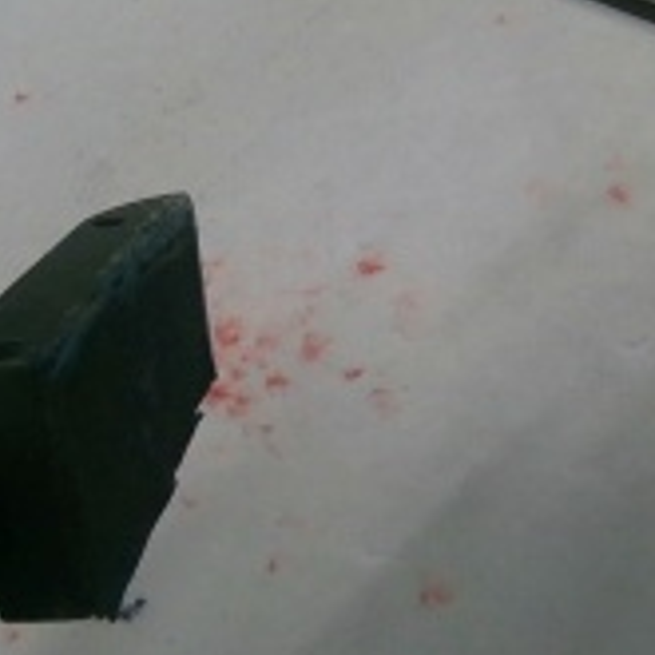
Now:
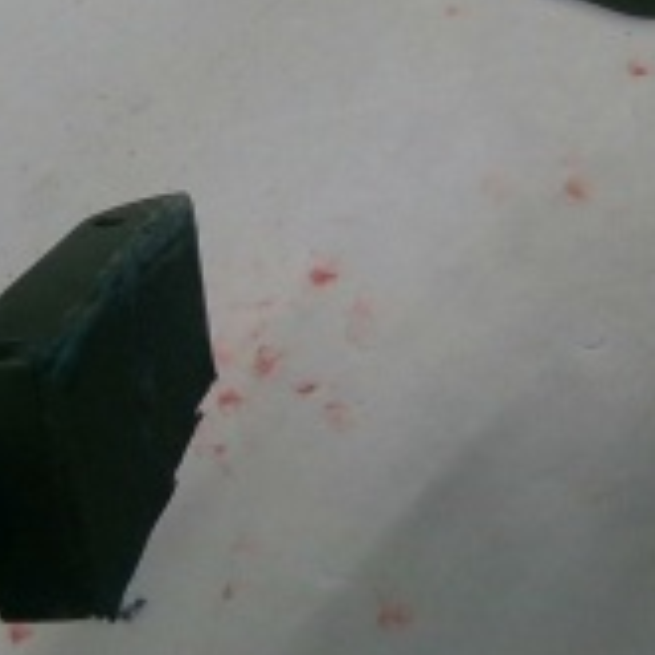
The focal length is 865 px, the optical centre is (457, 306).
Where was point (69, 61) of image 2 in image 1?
[125, 54]
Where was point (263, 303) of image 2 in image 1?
[312, 291]
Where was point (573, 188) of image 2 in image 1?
[616, 192]
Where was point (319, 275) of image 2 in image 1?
[366, 267]
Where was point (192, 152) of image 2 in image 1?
[243, 145]
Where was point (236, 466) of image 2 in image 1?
[282, 445]
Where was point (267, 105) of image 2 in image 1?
[319, 102]
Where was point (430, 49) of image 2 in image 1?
[479, 55]
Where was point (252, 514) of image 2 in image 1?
[297, 491]
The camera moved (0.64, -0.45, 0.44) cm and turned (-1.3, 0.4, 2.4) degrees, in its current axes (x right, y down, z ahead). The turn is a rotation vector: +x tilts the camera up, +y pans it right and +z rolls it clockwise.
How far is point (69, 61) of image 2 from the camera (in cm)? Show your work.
Same point in image 1: (125, 54)
Lens distortion: small
Without the rotation = (125, 54) rotated by (1.3, -0.4, -2.4) degrees = (105, 46)
Parallax in x = 105 - 69 = 36 px
Pixels from centre = 105 - 457 = -352 px
Depth = (focal length * move right - pixels from centre * move ahead) / parallax = (865 * 0.64 - (-352) * 0.44) / 36 = (553.6 - (-154.88)) / 36 = 708.48 / 36 = 19.7 cm
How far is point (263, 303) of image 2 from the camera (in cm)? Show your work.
Same point in image 1: (312, 291)
Lens distortion: small
Without the rotation = (312, 291) rotated by (1.3, -0.4, -2.4) degrees = (305, 278)
Parallax in x = 305 - 263 = 42 px
Pixels from centre = 305 - 457 = -152 px
Depth = (focal length * move right - pixels from centre * move ahead) / parallax = (865 * 0.64 - (-152) * 0.44) / 42 = (553.6 - (-66.88)) / 42 = 620.48 / 42 = 14.8 cm
